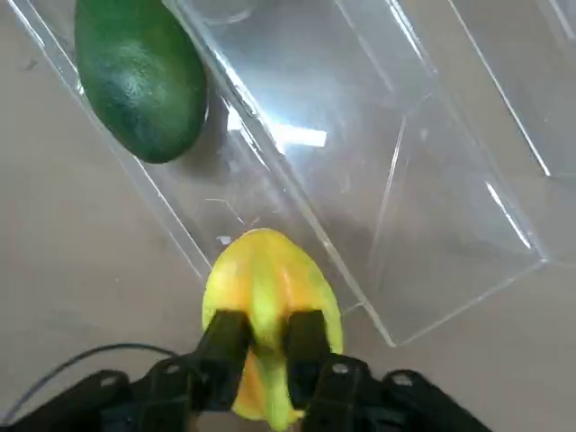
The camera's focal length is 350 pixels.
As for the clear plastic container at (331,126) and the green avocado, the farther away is the clear plastic container.
